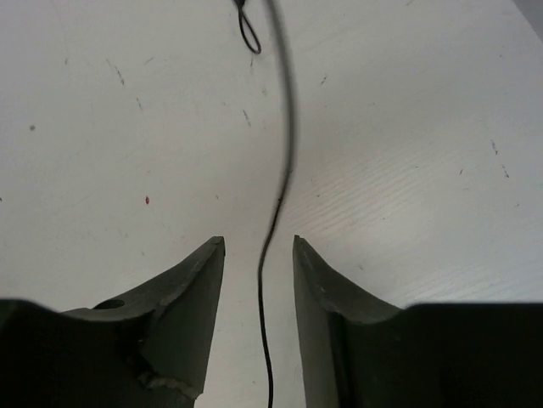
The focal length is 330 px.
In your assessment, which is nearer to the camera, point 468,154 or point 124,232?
point 468,154

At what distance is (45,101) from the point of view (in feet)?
1.058

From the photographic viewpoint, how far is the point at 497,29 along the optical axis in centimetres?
21.1

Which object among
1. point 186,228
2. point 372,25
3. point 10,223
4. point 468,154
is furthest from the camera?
point 10,223

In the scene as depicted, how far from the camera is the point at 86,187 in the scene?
0.301 m

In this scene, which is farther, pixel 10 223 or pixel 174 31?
pixel 10 223

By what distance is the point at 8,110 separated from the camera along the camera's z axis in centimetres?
33.7

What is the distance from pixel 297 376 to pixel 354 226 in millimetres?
113

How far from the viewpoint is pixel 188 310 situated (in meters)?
0.087

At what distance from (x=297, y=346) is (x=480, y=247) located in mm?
138

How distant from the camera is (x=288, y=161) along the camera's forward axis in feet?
0.807

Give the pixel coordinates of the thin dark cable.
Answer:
(291,127)

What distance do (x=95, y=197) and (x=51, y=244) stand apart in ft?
0.219

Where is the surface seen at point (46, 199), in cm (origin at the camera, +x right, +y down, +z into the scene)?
(-21.6, -0.9, 31.5)

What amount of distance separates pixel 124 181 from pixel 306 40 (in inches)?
7.48

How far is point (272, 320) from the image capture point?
0.242 metres

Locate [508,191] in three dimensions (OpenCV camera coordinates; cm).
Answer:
(14.6, -1.1, 20.3)

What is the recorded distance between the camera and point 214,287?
125 mm
